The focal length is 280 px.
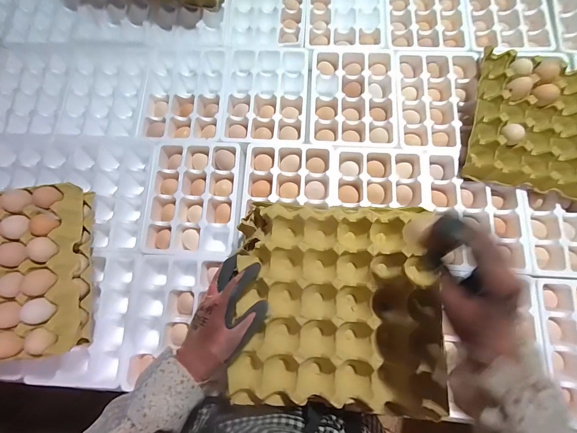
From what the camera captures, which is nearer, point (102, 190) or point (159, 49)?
point (102, 190)

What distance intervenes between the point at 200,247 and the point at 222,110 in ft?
0.996

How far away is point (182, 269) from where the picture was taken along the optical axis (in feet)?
1.853

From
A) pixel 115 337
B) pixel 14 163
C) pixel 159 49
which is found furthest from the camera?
pixel 159 49

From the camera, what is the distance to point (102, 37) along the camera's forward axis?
683 mm

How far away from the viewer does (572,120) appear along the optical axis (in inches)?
21.62

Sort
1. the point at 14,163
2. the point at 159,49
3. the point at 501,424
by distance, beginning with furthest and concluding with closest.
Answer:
the point at 159,49 > the point at 14,163 > the point at 501,424

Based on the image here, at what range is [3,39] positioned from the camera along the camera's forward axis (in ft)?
2.208

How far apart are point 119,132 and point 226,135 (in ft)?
0.785

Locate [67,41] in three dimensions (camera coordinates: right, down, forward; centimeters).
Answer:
(-54.5, -43.0, 67.8)

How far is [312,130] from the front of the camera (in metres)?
0.591

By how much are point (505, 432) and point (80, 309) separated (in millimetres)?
593

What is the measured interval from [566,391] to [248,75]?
0.883 m

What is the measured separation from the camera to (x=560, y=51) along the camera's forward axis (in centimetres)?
63.5

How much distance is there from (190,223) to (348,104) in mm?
431

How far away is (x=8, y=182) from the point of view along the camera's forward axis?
562 mm

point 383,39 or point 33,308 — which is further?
point 383,39

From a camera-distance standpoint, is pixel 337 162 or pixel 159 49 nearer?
pixel 337 162

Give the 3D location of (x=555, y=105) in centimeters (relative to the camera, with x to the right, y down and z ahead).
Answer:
(52.9, -21.9, 54.5)

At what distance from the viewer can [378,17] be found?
0.668 m

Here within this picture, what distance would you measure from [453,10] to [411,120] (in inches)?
12.48

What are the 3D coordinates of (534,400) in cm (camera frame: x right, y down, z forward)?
(21.7, 16.2, 24.3)

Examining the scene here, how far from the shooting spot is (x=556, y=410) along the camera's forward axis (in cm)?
24.4
